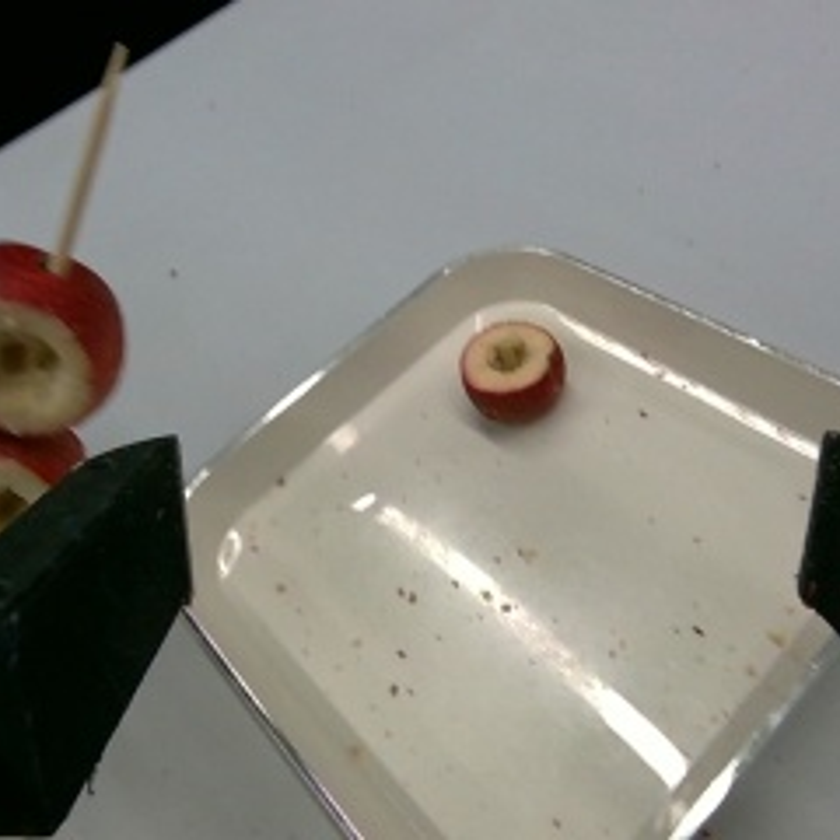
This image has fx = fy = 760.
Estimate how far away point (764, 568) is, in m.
0.176
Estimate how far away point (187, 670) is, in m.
0.203
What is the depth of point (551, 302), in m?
0.244
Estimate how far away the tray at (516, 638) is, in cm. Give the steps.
Physical span ≈ 15.6 cm
Edges: (233, 445), (795, 696)
Span in the image = √((795 - 233)² + (696 - 445)²) = 616 px
Depth = focal length · physical span / span in the image = 760 · 15.6 / 616 = 19.2 cm
